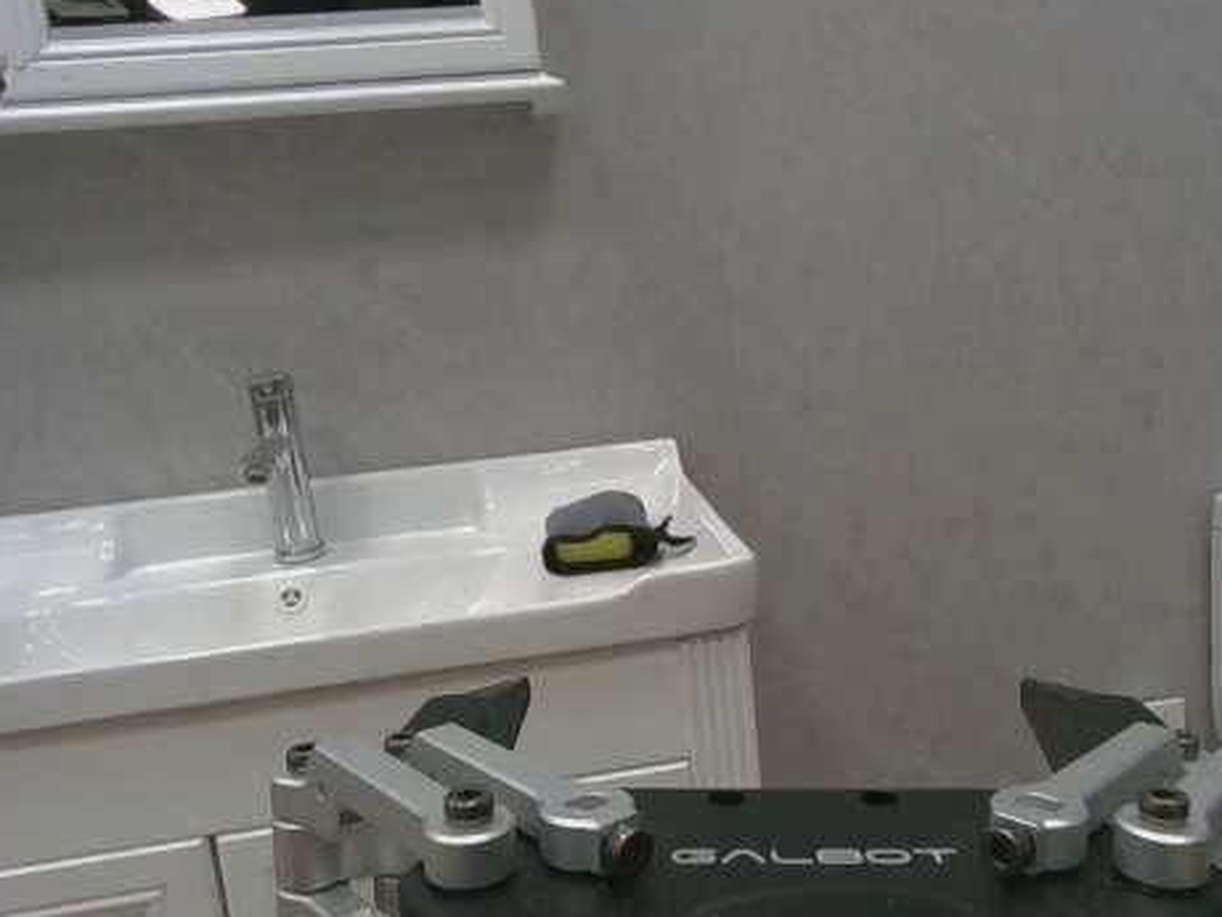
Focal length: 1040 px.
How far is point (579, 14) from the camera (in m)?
1.103
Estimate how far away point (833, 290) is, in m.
1.201
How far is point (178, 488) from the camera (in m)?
1.097
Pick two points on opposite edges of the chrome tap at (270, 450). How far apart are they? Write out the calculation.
Real size ≈ 18.9 cm
Edges: (256, 380), (293, 561)
Size in pixels = sqrt((293 - 256)^2 + (561 - 380)^2) = 185 px
